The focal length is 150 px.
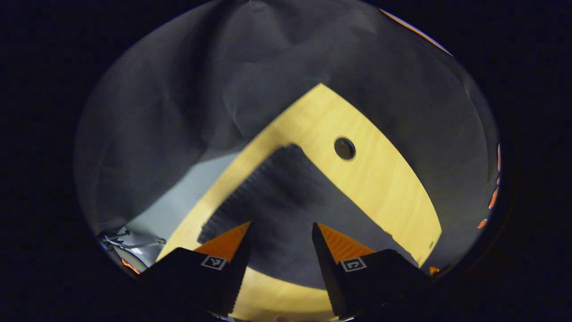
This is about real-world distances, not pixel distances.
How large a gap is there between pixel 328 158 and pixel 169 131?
22.01 inches

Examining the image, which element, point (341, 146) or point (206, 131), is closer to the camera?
point (341, 146)

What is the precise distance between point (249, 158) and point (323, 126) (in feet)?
0.581

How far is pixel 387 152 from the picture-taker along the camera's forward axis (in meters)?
0.335

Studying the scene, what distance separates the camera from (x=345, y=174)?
27.6 cm

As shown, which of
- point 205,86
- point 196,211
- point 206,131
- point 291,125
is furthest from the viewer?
point 206,131

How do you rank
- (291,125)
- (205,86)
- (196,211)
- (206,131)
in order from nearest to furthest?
(196,211) → (291,125) → (205,86) → (206,131)

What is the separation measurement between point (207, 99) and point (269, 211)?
535 millimetres

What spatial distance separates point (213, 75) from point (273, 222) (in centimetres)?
53.7

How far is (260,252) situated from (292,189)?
137 millimetres

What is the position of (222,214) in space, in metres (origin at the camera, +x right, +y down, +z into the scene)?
(-0.098, 0.090, 0.195)

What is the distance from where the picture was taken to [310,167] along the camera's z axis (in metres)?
0.257

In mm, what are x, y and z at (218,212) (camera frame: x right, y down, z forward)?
(-104, 87, 194)

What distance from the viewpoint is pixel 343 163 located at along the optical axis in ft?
0.927

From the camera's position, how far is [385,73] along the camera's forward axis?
189 mm

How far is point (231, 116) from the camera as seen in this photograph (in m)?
0.616

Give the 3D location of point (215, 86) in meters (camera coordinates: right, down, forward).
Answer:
(-0.264, -0.333, 0.417)

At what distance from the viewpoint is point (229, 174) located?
218 millimetres

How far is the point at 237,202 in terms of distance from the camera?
20.7cm

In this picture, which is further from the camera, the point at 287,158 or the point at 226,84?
the point at 226,84

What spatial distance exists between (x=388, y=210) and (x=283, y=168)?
30.4 cm

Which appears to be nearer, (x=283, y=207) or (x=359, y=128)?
(x=283, y=207)

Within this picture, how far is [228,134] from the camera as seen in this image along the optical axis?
727 mm
